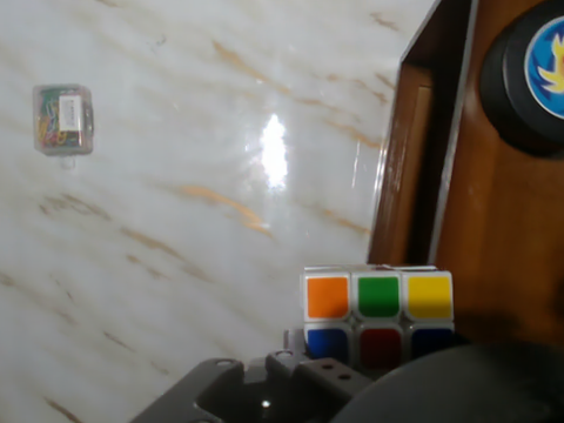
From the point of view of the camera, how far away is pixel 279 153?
0.55 m

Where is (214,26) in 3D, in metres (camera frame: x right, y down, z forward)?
(-0.070, -0.193, 0.557)

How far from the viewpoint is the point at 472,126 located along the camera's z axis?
0.28 m

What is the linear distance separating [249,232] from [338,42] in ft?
0.71

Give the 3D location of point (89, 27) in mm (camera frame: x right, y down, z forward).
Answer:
(-201, -192, 560)

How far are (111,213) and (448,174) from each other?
0.38 metres

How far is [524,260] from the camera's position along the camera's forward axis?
28.0 cm

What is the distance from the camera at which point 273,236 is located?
55.3 centimetres

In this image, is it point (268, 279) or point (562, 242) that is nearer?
point (562, 242)

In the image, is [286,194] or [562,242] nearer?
[562,242]

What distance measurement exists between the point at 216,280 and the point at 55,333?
0.18 m

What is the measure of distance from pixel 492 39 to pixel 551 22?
1.31 inches

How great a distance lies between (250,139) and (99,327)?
25.2cm

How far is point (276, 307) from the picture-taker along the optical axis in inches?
21.78

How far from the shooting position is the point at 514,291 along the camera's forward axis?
11.04 inches

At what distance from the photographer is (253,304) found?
55.4 cm

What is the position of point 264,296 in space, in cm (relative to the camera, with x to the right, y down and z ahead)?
(-1.8, 8.9, 55.3)

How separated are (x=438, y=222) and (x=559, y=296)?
2.90 inches

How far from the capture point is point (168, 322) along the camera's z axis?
0.56m

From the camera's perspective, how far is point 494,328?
0.921 ft
